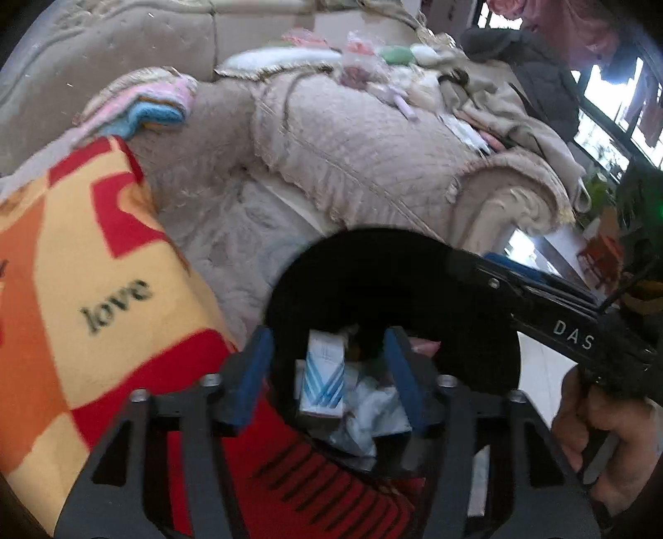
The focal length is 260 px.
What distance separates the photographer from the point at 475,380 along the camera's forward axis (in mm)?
192

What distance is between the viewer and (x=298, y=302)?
0.199 m

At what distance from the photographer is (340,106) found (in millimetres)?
676

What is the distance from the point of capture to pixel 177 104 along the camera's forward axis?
0.599 m

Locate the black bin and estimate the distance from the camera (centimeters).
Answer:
[477, 357], 20.2 centimeters

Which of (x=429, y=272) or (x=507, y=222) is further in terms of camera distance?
(x=507, y=222)

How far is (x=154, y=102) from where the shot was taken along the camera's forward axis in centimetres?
54.2

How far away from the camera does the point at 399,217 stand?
625 mm

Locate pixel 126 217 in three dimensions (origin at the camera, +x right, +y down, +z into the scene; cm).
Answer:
(-17.7, -4.7, 16.9)

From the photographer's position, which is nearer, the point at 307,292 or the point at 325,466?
the point at 325,466

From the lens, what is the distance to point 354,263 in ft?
0.782

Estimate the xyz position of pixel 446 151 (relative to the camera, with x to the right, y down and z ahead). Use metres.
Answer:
(0.310, -0.310, 0.562)

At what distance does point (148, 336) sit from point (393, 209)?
0.612 metres

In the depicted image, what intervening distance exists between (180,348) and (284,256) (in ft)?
2.273

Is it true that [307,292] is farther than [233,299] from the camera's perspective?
No

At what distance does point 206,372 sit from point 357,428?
0.171 m

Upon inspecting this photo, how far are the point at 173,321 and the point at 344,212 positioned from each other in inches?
27.94

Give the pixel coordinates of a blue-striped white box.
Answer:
(323, 382)

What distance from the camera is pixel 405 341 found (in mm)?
103
